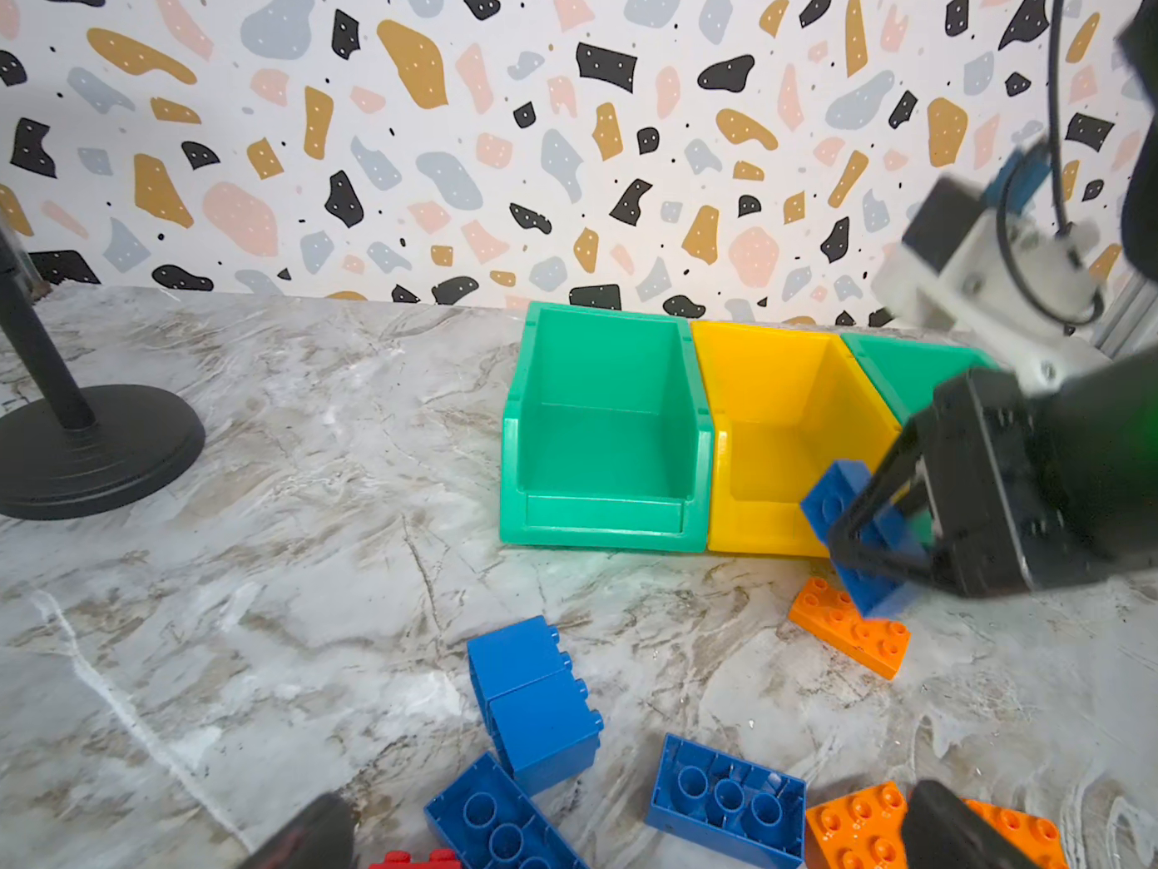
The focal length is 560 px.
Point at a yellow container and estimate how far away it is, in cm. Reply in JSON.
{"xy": [794, 401], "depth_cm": 46.7}
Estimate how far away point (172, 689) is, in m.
0.25
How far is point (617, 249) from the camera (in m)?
0.59
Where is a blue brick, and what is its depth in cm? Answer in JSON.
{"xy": [883, 598], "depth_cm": 25.0}
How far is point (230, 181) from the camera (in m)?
0.50
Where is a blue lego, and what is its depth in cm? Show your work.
Pixel: (728, 803)
Opposite edges: (656, 779), (803, 832)
Size in pixels = sqrt((803 - 656)^2 + (832 - 779)^2) = 156 px
Actual size: about 6.4 cm
Depth = focal length * actual size / size in pixels = 560 * 6.4 / 156 = 23.0 cm
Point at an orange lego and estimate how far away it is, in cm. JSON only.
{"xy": [822, 609], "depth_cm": 32.4}
